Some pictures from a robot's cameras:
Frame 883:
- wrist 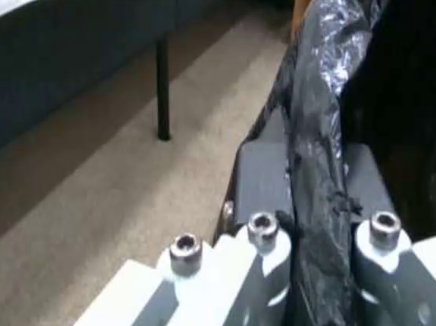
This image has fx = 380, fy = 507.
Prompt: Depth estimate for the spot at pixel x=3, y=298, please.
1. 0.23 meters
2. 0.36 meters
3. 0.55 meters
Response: 3

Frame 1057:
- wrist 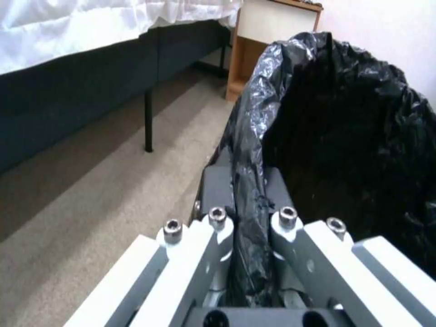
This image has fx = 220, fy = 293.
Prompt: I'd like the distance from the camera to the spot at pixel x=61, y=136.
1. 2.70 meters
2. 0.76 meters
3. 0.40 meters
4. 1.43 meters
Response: 3

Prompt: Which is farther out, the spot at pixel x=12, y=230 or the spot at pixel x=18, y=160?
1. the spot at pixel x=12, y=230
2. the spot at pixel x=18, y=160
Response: 1

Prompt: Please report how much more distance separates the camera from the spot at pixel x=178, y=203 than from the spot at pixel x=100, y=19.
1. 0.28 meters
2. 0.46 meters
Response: 1

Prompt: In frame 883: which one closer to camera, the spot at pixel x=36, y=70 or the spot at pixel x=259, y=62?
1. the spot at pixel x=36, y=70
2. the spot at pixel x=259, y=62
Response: 1

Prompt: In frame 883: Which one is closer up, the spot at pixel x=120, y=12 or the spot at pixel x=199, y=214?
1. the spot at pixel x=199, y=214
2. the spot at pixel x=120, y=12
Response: 2

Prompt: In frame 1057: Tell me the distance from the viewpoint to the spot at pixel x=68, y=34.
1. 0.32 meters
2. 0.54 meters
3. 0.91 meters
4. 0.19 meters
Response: 1

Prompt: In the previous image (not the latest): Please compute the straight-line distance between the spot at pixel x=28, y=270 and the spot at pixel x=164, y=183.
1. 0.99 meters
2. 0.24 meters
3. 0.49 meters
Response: 2

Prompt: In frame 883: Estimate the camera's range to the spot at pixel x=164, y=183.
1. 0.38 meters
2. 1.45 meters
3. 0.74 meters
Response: 3

